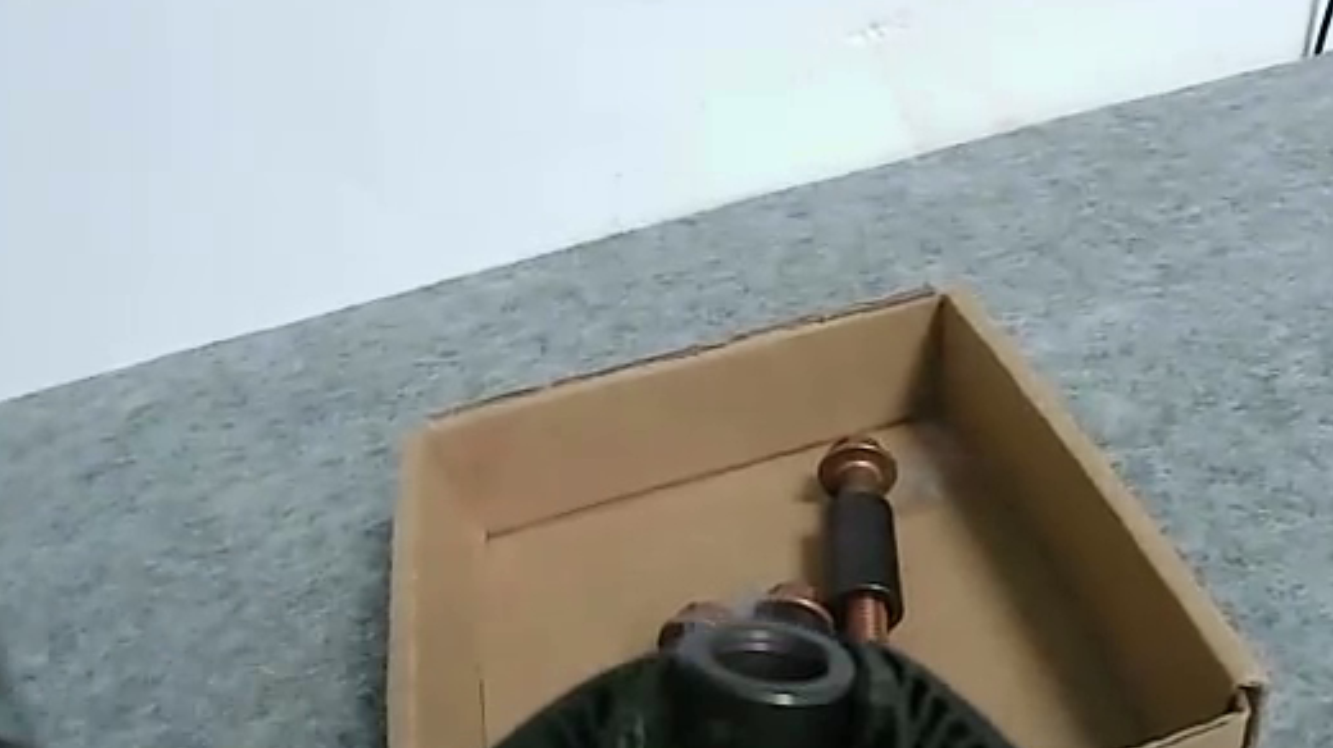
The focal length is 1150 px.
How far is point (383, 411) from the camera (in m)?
0.38
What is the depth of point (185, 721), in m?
0.28
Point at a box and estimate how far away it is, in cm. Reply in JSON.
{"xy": [578, 508], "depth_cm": 31.9}
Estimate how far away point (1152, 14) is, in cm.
48.2
